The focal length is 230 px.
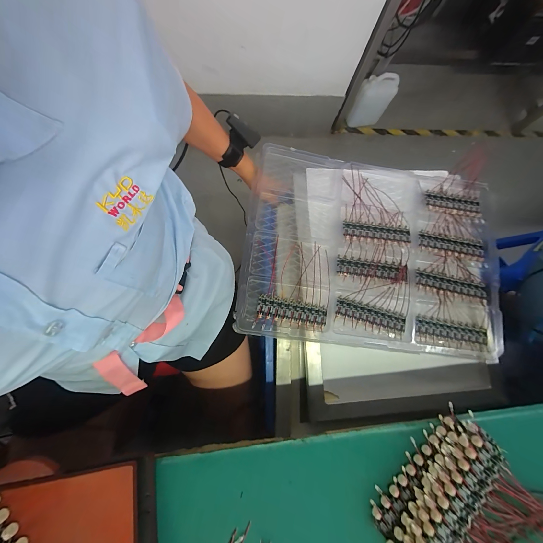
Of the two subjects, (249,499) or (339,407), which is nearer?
(249,499)

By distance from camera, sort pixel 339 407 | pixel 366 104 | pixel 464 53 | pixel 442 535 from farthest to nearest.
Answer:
pixel 464 53
pixel 366 104
pixel 339 407
pixel 442 535

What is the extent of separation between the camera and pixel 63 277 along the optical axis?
178 mm

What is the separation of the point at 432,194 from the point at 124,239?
0.620 m

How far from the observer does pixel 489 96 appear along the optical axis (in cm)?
127.5

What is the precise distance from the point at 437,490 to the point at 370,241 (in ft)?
1.297

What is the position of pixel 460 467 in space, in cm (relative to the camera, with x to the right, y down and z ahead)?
(22.0, 22.9, 27.2)

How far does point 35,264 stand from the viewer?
0.165m

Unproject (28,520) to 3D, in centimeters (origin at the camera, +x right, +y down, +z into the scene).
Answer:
(-23.4, 24.0, 22.4)

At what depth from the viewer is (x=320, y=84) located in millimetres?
953

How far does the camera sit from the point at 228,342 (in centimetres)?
47.9

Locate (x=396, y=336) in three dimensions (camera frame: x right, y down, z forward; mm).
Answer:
(259, 136, 483)

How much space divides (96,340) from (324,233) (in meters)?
0.432

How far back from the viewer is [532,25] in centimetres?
104.5

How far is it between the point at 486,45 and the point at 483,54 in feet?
0.108

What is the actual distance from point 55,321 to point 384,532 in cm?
41.4

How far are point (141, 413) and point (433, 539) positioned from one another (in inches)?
18.98

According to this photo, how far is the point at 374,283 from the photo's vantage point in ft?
1.629

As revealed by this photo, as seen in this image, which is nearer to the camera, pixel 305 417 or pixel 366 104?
pixel 305 417

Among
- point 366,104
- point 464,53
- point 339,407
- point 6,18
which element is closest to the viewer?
point 6,18

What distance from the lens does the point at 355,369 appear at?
18.87 inches

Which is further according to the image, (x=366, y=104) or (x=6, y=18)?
(x=366, y=104)

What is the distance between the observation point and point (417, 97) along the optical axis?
1321mm
